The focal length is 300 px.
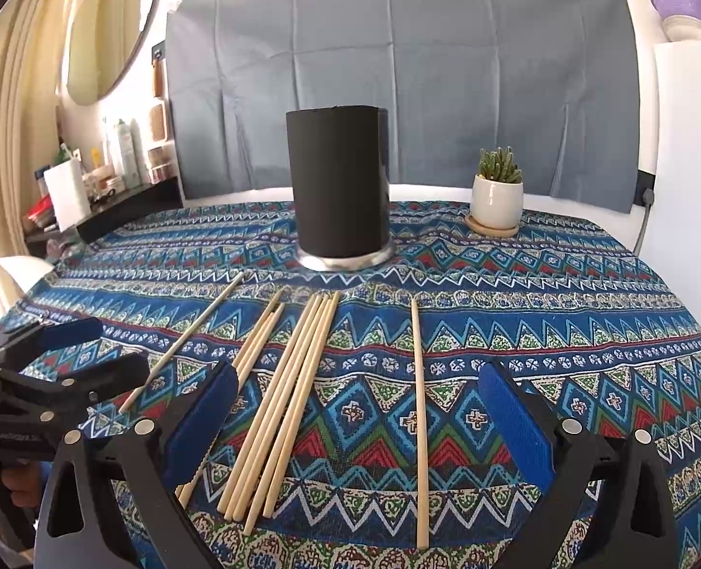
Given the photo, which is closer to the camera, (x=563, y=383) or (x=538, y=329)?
(x=563, y=383)

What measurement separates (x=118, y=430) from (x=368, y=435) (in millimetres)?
166

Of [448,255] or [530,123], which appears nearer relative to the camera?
[448,255]

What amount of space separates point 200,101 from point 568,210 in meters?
0.91

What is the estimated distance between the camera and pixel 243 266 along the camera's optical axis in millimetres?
328

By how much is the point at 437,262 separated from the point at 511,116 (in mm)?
409

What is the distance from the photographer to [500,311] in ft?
0.77

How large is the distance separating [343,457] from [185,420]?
0.10 m

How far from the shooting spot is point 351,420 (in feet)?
0.52

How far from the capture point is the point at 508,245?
34.6 centimetres

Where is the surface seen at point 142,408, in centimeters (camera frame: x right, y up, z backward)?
(-14.4, -8.7, -15.7)

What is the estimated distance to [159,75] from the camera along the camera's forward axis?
1.754 ft

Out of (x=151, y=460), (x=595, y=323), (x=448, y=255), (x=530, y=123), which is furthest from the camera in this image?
(x=530, y=123)

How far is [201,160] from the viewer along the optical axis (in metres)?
0.66

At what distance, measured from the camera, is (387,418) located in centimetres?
15.7

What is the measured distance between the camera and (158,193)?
643mm

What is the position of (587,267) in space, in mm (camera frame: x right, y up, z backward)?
(298, 21, -289)
